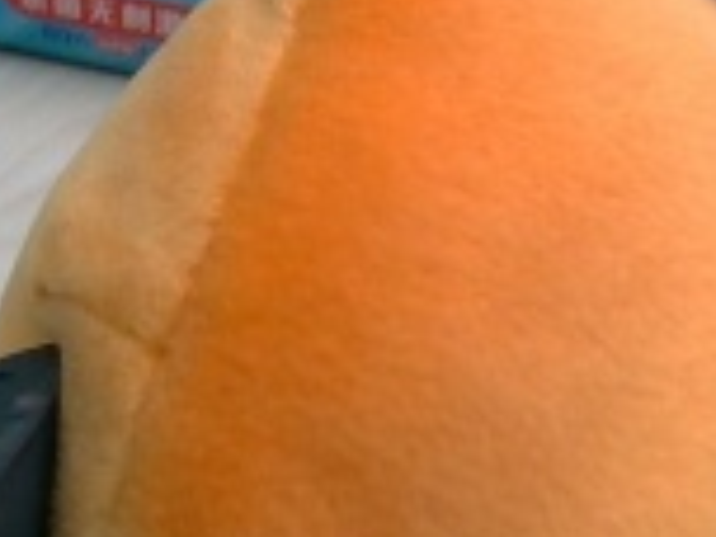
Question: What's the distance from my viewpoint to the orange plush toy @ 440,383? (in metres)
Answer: 0.072

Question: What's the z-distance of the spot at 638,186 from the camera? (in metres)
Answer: 0.077

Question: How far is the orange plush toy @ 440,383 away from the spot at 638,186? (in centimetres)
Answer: 2.1

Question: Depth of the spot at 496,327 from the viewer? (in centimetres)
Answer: 7.3

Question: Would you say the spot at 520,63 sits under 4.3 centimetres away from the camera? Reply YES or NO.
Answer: NO

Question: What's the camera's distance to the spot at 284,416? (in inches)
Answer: 2.9

